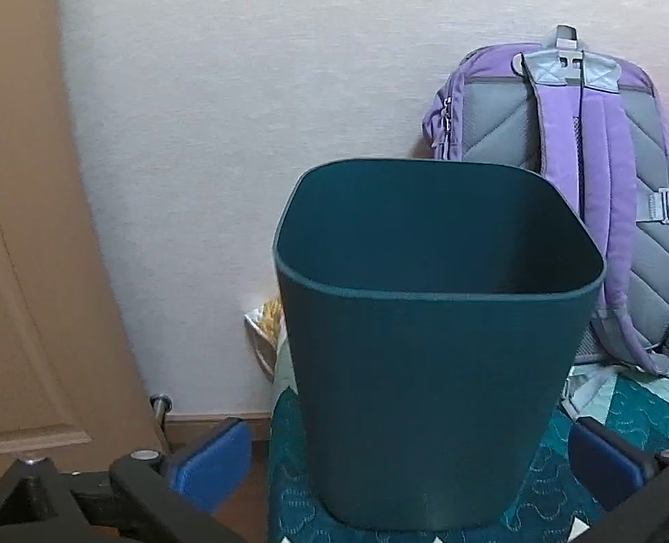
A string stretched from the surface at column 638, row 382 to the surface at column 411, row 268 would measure 360 millimetres.
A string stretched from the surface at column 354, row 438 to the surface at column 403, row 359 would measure 93 millimetres.
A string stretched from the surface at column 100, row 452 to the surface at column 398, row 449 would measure 665 millimetres.
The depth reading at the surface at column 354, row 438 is 362 millimetres.
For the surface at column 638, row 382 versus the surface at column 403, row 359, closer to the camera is the surface at column 403, row 359.
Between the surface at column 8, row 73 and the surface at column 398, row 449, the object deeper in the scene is the surface at column 8, row 73.
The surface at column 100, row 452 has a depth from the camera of 802 millimetres.
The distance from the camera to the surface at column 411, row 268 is 519 millimetres.
